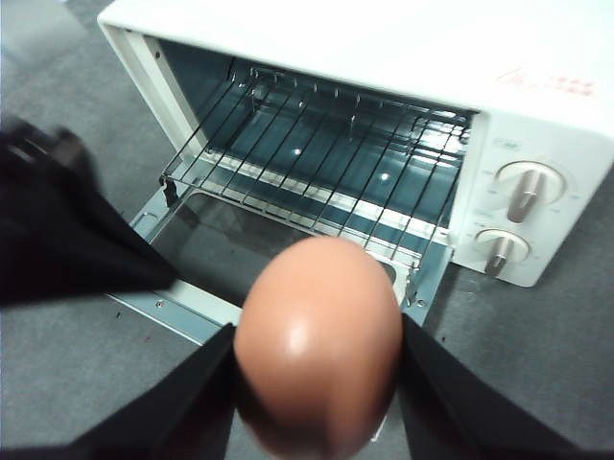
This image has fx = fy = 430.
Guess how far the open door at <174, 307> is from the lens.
approx. 410 mm

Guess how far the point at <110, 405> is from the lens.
approx. 373 mm

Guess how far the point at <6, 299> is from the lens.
approx. 189 mm

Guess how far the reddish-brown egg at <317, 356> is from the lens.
approx. 92 mm

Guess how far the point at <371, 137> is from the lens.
approx. 458 mm

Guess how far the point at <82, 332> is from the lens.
approx. 412 mm

